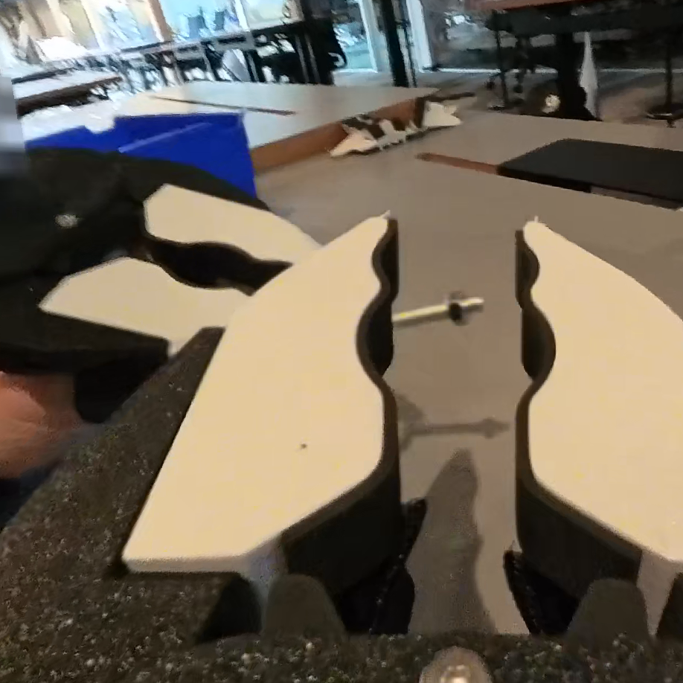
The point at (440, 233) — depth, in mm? 429 millimetres
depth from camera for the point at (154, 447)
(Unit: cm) 8.2 centimetres
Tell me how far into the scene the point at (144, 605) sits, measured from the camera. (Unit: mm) 66 millimetres
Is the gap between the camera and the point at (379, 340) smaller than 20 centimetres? Yes
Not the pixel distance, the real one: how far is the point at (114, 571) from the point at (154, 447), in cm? 1.6 centimetres
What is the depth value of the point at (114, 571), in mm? 70 millimetres
